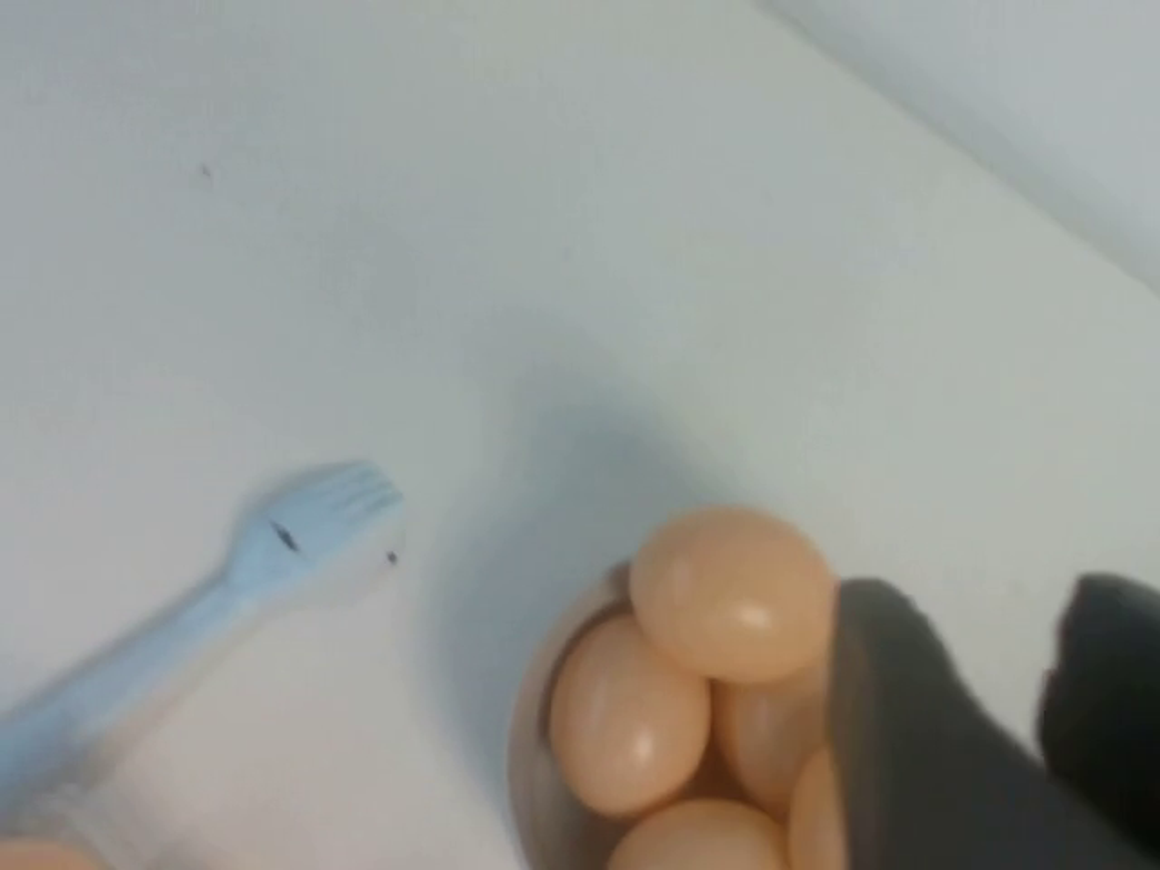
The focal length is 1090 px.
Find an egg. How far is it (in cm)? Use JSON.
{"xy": [629, 715], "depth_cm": 26.9}
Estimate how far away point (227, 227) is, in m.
0.367
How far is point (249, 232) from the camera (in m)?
0.367
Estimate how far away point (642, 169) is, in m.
0.403
